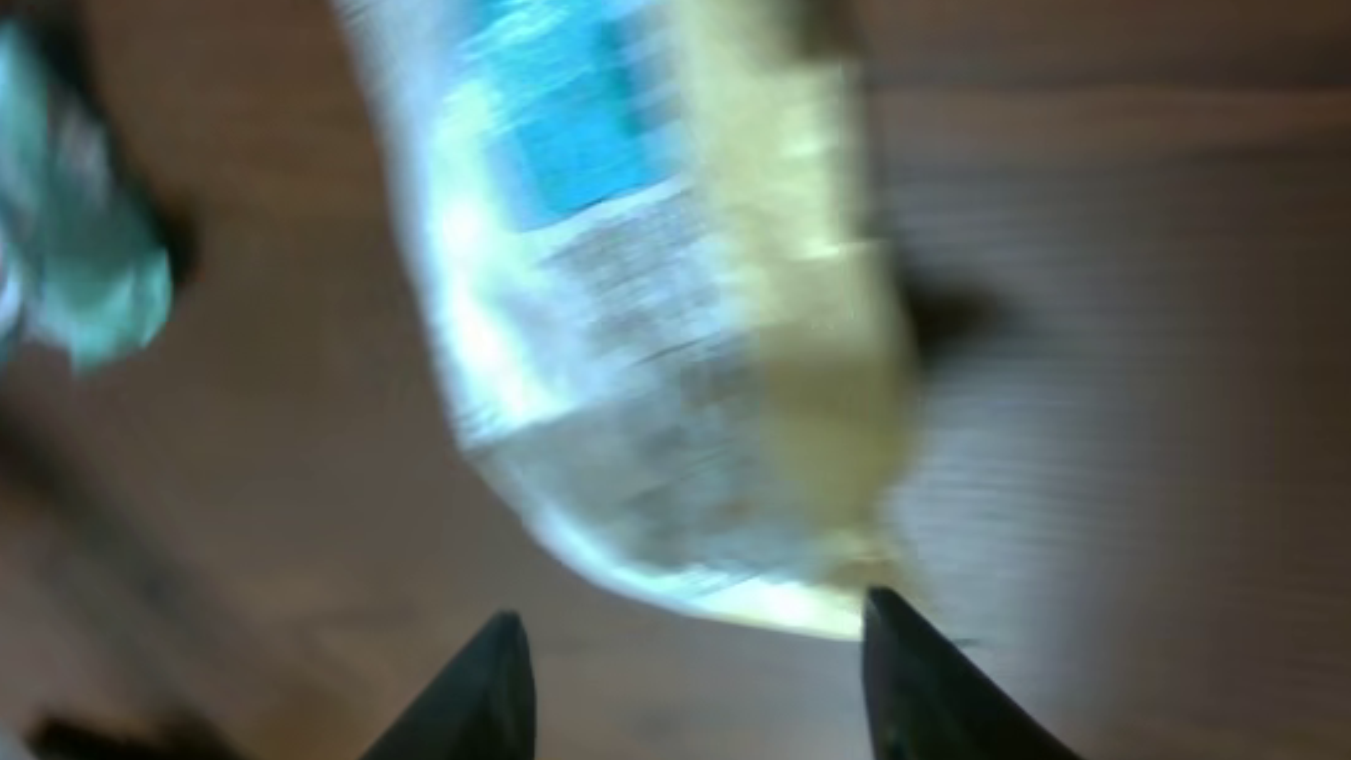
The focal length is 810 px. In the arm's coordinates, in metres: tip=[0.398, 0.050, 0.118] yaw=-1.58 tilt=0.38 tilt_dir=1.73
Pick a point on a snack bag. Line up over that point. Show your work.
Snack bag: at (617, 120)
Spot straight below the gripper: (866, 278)
Offset right in the image ≈ -0.050 m
Offset up in the image ≈ 0.043 m
Image right, in the arm's axes = (cos(yaw), sin(yaw)) = (cos(-1.58), sin(-1.58)) = (-0.009, -1.000)
Image up, in the arm's axes = (-sin(yaw), cos(yaw)) = (1.000, -0.009)
Move = offset right × image right + offset up × image up = -0.050 × (-0.009, -1.000) + 0.043 × (1.000, -0.009) = (0.043, 0.050) m
Goal = tip + move = (0.398, 0.050) + (0.043, 0.050) = (0.441, 0.100) m
Distance to move = √(0.043² + 0.050²) = 0.066 m
Lined up before the move (within 0.02 m)? 0.066 ≥ 0.02, so no
